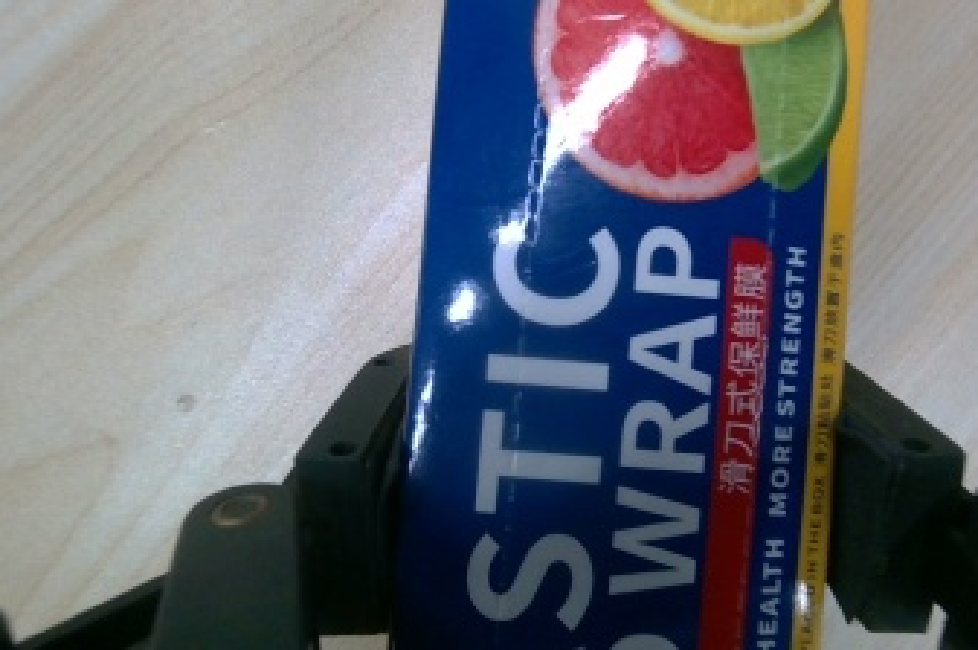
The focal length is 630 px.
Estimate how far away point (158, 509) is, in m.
0.116
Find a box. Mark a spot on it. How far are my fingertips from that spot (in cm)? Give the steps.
Where the fingertips would meet: pixel (593, 390), depth ≈ 11.4 cm
Box: pixel (628, 358), depth ≈ 5.9 cm
Forward = object depth − fingertip depth = 5.9 − 11.4 = -5.5 cm
Right of the fingertips ≈ -0.1 cm
Down from the fingertips ≈ -0.7 cm
Straight-line distance = √(forward² + right² + down²) = √((-5.5)² + (-0.1)² + (-0.7)²) = 5.5 cm
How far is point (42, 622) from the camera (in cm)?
11.3
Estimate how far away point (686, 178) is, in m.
0.060
